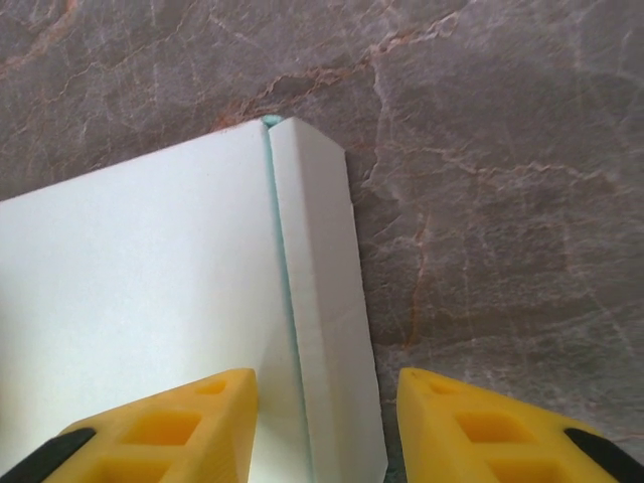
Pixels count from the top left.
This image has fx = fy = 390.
point-to-point distance pixel <71, 299>–pixel <410, 133> (millimetres): 119
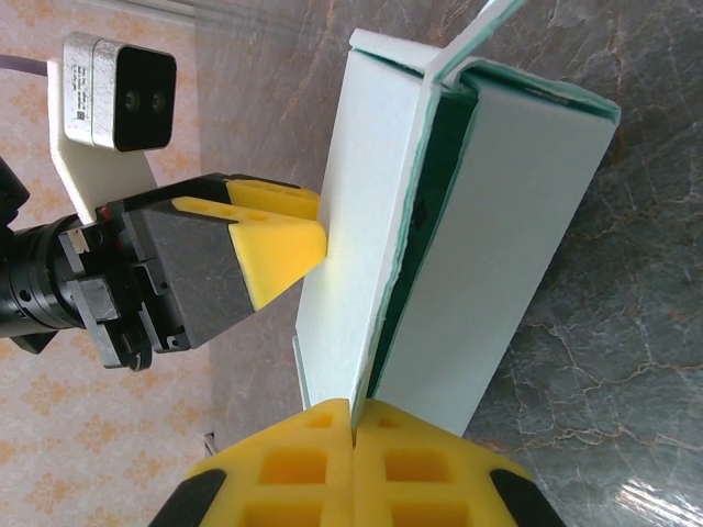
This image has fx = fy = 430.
point-to-point distance pixel <43, 326>–pixel <197, 228> (millimetres): 121
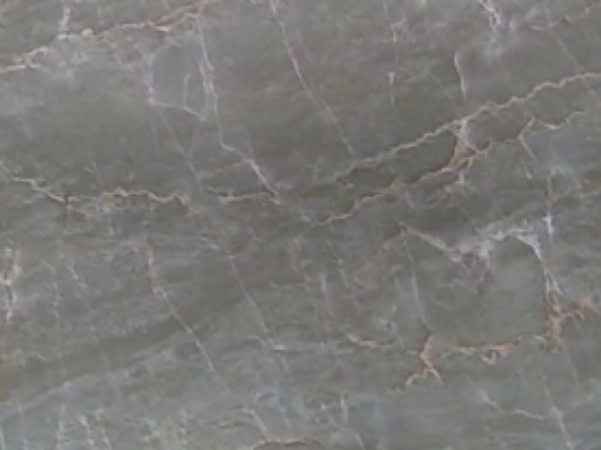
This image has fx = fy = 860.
point-to-point distance pixel <110, 335>–pixel <7, 241> (millimetres): 39
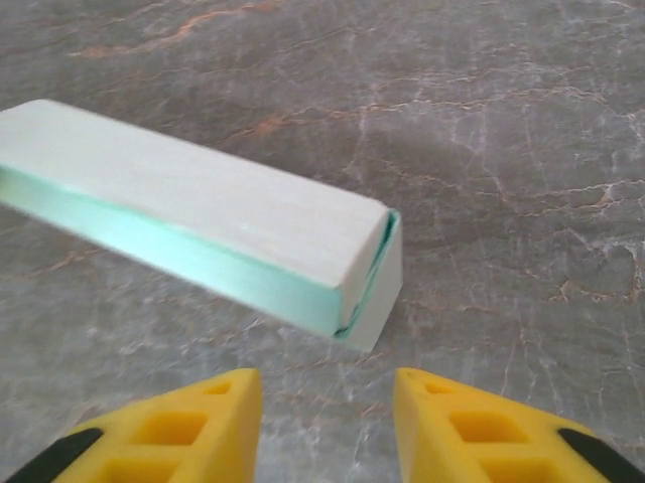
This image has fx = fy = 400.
point-to-point distance pixel <320, 18>–pixel <397, 446> (millimetres): 267
